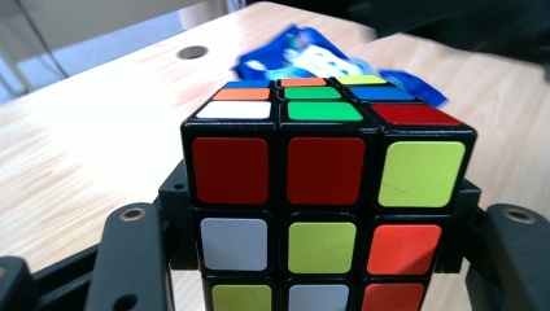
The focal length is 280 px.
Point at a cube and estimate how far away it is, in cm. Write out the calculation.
Location: (324, 195)
Edge pixels: (190, 193), (459, 193)
Size in the image = 459 - 190 = 269 px
Actual size ≈ 6.4 cm
Depth = focal length × actual size / size in the image = 280 × 6.4 / 269 = 6.7 cm
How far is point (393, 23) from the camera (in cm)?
12.4
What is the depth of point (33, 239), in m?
0.222
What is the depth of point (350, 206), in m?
0.068
